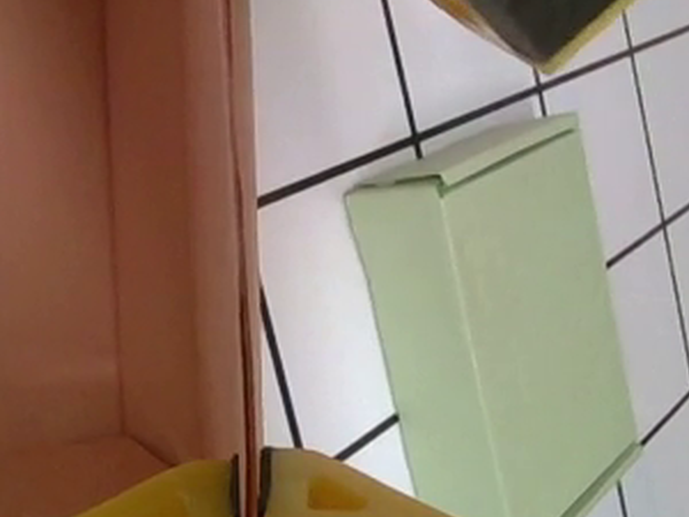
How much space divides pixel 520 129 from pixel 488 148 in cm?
3.9

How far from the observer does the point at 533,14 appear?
7.4 centimetres

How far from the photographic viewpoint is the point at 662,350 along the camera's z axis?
532 millimetres

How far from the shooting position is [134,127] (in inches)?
8.55

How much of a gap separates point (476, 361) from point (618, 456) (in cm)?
11.2

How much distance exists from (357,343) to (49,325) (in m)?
0.143

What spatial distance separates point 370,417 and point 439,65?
0.148 metres

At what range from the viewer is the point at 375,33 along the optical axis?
0.357 meters

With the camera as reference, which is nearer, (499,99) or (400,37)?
(400,37)

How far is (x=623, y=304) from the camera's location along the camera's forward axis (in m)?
0.500

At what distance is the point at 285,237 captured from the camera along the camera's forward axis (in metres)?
0.320

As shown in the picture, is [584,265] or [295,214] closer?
[295,214]

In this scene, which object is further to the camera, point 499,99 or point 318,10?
point 499,99

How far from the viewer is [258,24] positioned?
31.0 centimetres

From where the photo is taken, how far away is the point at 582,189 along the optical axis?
388 mm

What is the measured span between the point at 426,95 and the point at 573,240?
0.083 meters

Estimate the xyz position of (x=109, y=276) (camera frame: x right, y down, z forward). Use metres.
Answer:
(-0.063, 0.005, 0.238)

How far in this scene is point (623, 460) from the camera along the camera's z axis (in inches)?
16.09

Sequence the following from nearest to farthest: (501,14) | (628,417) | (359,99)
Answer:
(501,14)
(359,99)
(628,417)

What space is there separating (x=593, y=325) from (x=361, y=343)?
10.6 cm

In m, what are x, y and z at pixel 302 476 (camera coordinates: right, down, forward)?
(-0.004, 0.020, 0.086)

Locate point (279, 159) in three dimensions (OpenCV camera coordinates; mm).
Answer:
(-23, -35, 318)

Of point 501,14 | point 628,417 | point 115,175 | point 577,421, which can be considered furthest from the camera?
point 628,417
